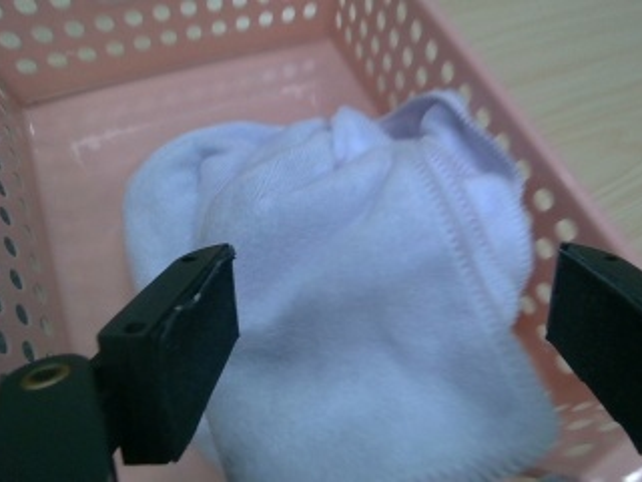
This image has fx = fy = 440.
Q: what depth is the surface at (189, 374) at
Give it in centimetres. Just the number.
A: 7.6
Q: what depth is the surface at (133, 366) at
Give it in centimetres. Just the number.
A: 6.6
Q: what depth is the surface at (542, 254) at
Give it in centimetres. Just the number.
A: 17.8
